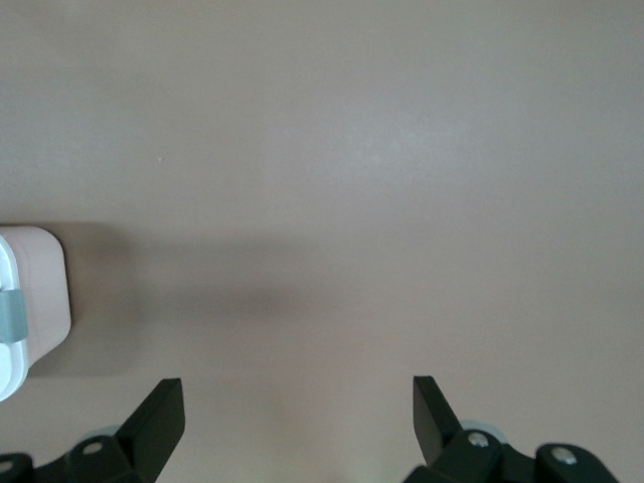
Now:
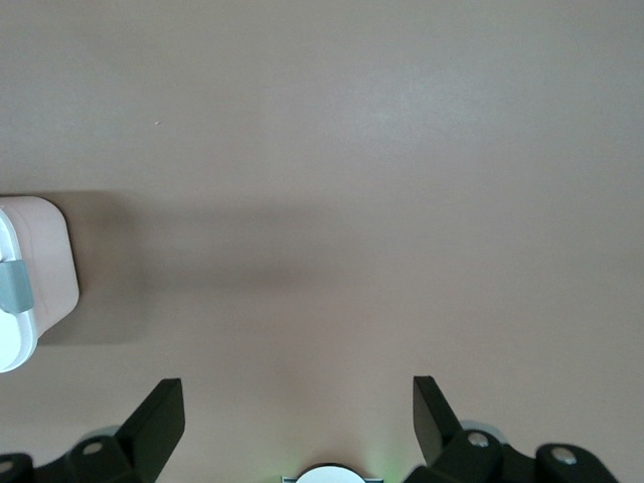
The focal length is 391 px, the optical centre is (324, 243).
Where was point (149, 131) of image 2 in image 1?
[152, 166]
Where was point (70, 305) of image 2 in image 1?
[62, 335]
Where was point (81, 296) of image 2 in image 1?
[72, 326]
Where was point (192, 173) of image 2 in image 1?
[192, 208]
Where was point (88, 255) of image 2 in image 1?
[83, 285]
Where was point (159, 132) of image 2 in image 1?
[162, 168]
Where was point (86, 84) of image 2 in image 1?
[93, 121]
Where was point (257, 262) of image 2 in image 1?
[251, 295]
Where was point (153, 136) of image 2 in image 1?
[156, 171]
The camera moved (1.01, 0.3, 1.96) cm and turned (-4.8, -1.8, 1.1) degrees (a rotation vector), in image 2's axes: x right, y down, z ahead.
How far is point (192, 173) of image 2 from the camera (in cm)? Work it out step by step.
Match in image 1: (192, 208)
Lens distortion: small
Without the rotation = (192, 208) rotated by (4.8, 1.8, -1.1) degrees = (203, 178)
Parallax in x = 203 − 192 = 11 px
Pixels from centre = 203 − 324 = -121 px
Depth = (focal length × move right − pixels from centre × move ahead) ÷ parallax = (391 × 1.01 − (-121) × 1.96) ÷ 11 = (394.91 − (-237.16)) ÷ 11 = 632.07 ÷ 11 = 57.5 cm
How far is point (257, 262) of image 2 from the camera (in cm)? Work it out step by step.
Match in image 1: (251, 295)
Lens distortion: small
Without the rotation = (251, 295) rotated by (4.8, 1.8, -1.1) degrees = (265, 263)
Parallax in x = 265 − 257 = 8 px, too small to triangulate
Depth by eye ≈ 60.4 cm
